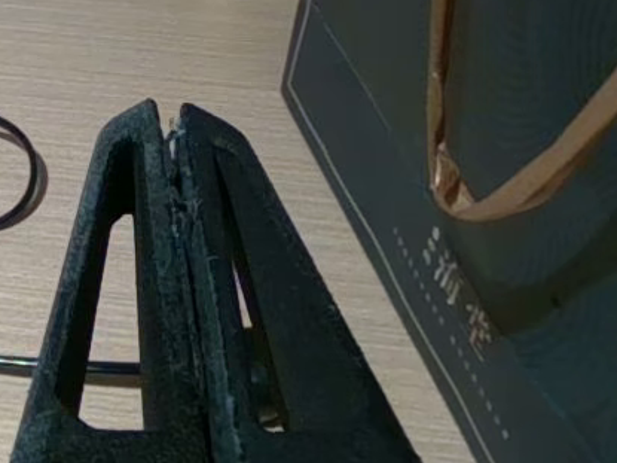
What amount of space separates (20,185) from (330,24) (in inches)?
6.11

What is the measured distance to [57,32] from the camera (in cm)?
50.1

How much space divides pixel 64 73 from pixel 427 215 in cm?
20.7

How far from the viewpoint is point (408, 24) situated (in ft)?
1.178

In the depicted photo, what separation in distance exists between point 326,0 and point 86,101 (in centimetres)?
12.9

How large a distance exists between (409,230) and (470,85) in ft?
0.289

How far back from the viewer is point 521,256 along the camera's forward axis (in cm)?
32.6

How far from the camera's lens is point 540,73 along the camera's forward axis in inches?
11.48

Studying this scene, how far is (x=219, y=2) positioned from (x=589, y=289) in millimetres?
316

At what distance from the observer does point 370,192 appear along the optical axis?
0.422m

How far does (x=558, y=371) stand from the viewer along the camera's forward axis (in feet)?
1.049

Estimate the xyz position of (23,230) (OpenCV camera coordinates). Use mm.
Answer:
(-123, 0, 401)

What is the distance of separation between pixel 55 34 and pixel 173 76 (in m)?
0.071

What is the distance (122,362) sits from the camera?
1.174ft

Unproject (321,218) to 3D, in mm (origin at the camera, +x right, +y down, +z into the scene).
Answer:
(4, -6, 443)

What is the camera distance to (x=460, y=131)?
1.103 feet

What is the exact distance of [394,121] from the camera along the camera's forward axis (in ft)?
1.275

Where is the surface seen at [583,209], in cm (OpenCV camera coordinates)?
(7.4, -0.7, 29.1)
